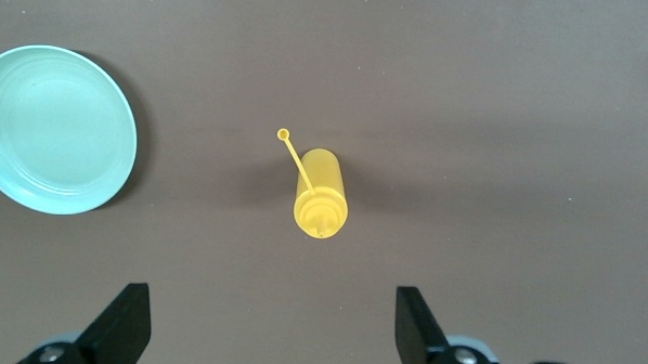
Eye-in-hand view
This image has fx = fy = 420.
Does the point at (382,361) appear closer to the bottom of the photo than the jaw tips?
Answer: yes
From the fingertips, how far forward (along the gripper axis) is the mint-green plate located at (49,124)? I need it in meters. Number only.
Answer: 0.341
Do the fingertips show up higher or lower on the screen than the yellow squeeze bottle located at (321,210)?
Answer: lower
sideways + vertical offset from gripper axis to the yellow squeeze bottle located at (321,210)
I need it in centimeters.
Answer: right by 2.7; down by 2.0
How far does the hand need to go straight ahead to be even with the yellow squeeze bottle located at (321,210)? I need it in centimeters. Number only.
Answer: 19.0
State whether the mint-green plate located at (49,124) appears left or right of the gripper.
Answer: left
